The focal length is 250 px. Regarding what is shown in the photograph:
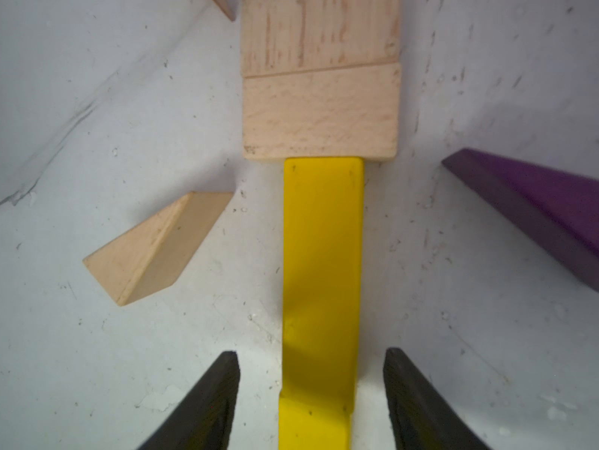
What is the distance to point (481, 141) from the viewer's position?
9.2 centimetres

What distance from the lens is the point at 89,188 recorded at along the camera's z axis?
0.15m

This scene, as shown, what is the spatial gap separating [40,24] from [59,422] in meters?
0.24

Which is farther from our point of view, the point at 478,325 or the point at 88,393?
the point at 88,393

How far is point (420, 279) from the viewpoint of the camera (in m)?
0.10

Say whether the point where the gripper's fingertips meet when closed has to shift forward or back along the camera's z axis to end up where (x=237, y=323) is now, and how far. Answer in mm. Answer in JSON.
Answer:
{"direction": "forward", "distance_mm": 34}

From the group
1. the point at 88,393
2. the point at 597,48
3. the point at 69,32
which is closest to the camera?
the point at 597,48

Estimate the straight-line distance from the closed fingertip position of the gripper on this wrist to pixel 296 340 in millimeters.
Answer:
13

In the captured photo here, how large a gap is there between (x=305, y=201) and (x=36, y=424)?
25.6 centimetres

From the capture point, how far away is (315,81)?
9.4cm

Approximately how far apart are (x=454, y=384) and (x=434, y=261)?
0.05 m

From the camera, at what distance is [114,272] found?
0.11m

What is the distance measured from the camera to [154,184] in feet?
0.46

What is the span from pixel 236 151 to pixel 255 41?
1.70 inches

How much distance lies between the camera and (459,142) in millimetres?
94

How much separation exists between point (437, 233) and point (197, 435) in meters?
0.10

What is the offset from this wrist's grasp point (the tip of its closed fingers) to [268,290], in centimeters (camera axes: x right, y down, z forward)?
(-1.9, -2.0, 2.8)

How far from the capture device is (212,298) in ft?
0.44

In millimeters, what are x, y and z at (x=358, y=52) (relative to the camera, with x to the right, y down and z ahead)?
(21, -57, 88)

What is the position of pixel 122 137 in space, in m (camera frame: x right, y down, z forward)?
(-0.098, -0.046, 0.144)

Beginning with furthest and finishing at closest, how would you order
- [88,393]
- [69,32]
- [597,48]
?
[88,393]
[69,32]
[597,48]

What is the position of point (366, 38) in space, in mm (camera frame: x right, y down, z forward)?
(24, -61, 87)

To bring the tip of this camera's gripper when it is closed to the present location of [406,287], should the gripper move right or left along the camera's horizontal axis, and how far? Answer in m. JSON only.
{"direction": "right", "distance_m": 0.041}

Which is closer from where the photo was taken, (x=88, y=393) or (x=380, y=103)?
(x=380, y=103)

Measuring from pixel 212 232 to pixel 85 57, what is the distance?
12.3 cm

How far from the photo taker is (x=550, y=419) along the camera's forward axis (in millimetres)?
94

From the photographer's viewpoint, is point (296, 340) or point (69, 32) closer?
point (296, 340)
